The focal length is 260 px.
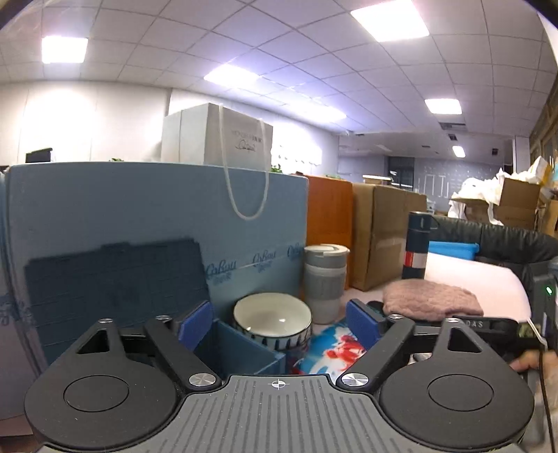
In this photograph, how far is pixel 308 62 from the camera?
263.9 cm

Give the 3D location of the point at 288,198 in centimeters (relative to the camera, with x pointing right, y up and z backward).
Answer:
(1.5, 7.1, -43.0)

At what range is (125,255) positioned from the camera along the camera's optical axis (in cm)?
22.6

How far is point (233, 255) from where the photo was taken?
34.9cm

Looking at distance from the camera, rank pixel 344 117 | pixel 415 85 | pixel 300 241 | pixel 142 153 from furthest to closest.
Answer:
pixel 344 117 > pixel 142 153 > pixel 415 85 > pixel 300 241

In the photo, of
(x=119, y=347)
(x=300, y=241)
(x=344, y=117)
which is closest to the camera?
(x=119, y=347)

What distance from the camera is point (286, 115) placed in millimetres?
4837

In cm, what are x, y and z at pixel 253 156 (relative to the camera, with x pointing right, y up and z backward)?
(-4.1, 13.1, -38.7)

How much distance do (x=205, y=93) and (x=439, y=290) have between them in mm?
4371

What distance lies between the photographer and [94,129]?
8.647 ft

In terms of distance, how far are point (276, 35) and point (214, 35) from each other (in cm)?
63.4

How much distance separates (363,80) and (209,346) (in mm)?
3729

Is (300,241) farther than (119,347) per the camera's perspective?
Yes

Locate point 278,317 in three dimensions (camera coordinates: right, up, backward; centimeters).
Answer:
(-0.3, -10.6, -35.3)

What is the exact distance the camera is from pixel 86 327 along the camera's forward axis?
181mm

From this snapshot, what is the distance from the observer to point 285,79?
3.181 metres

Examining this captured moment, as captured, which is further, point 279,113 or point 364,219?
point 279,113

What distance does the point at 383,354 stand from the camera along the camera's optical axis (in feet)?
0.236

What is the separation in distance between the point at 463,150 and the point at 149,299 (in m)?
6.732

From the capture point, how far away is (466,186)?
5.375ft

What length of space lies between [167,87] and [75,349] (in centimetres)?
432.2

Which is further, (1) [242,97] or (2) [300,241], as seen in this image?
(1) [242,97]

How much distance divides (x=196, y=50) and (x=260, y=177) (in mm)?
2962
